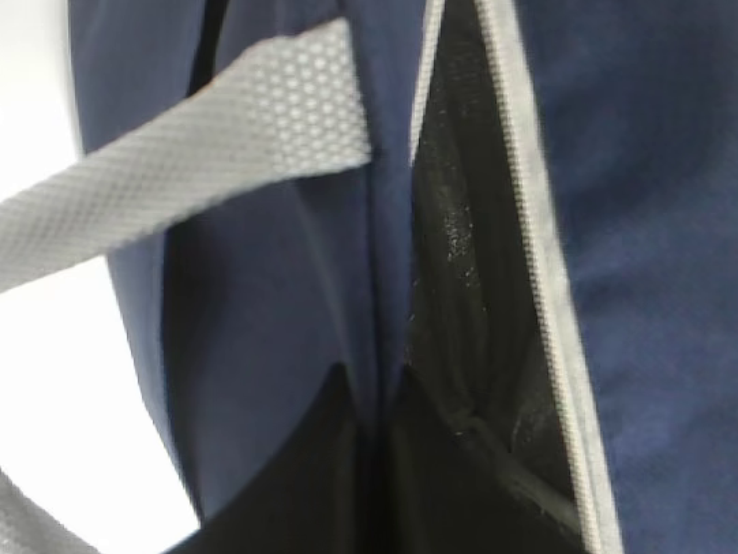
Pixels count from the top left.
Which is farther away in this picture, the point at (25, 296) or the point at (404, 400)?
point at (25, 296)
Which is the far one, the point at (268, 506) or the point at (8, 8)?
point at (8, 8)
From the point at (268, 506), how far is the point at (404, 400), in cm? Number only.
3.4
